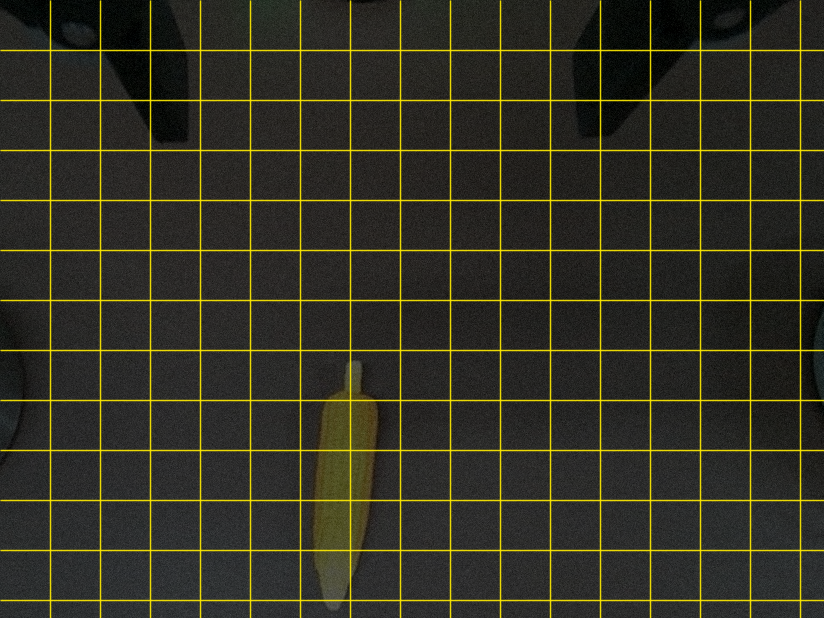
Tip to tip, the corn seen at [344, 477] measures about 21.5 cm.
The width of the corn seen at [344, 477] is 4.9 cm.
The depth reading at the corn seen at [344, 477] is 55.0 cm.
